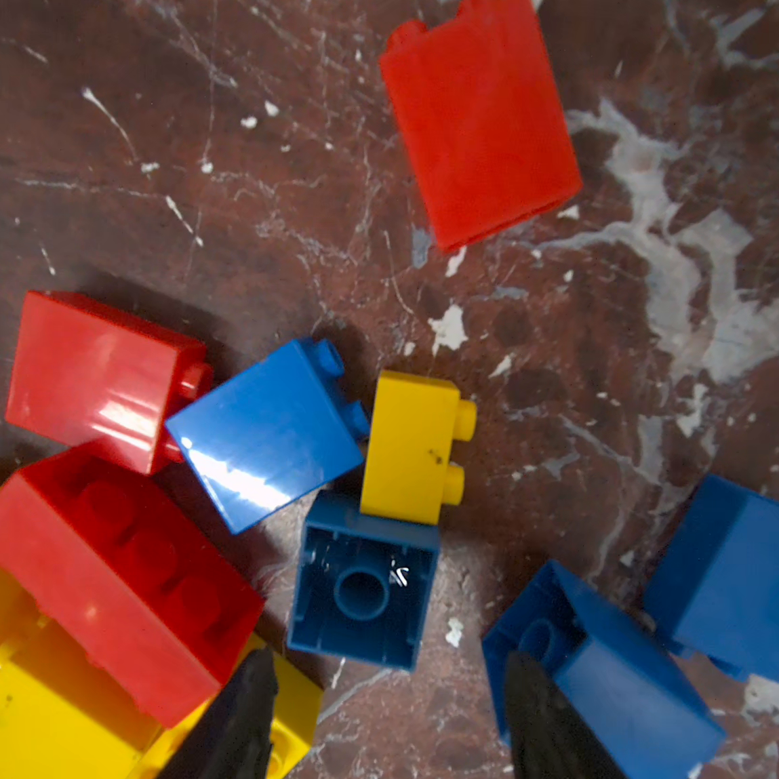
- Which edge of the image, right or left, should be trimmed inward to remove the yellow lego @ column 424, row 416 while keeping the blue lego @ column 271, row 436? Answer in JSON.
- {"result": "right"}
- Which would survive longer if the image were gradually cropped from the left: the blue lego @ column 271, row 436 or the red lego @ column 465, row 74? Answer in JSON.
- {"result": "the red lego"}
